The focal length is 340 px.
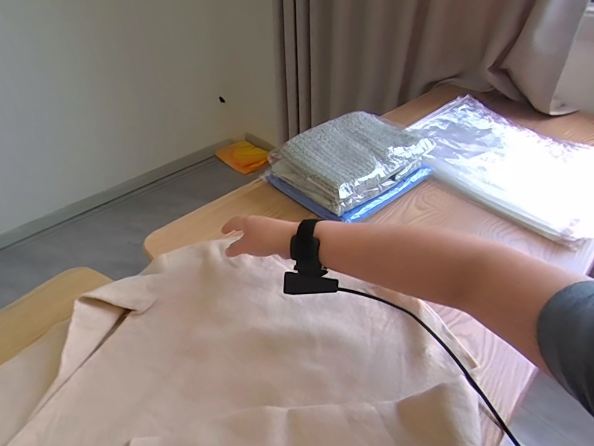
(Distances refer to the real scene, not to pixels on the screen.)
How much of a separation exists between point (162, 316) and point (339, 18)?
125.3cm

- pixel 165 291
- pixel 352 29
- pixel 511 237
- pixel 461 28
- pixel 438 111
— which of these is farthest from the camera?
pixel 352 29

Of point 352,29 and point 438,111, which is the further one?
point 352,29

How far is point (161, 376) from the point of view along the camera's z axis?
0.424 metres

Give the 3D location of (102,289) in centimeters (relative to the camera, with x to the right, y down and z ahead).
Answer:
(-27.8, 9.5, 48.2)

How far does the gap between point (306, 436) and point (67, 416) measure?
278 millimetres

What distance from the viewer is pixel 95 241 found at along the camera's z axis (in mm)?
1689

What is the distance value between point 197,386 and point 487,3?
115.5 cm

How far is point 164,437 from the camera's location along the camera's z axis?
370 millimetres

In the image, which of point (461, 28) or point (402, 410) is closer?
point (402, 410)

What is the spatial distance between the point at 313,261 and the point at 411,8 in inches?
41.26

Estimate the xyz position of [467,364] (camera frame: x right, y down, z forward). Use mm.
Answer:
(217, 180, 431)

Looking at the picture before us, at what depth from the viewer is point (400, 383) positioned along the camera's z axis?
0.412 m

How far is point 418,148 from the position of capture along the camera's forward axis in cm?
66.5

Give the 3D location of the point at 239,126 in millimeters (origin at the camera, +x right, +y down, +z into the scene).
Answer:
(-413, -692, 2415)

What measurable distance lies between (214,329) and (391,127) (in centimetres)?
54.1

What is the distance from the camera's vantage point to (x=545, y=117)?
3.349ft

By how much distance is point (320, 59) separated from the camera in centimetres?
143.9

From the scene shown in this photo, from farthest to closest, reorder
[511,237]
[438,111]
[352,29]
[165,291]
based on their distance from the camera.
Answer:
1. [352,29]
2. [438,111]
3. [511,237]
4. [165,291]

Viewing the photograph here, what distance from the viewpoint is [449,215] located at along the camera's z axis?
2.227 feet

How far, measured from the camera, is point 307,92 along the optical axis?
5.172ft

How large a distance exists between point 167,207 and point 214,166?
1.649 ft

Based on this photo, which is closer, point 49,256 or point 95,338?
point 95,338
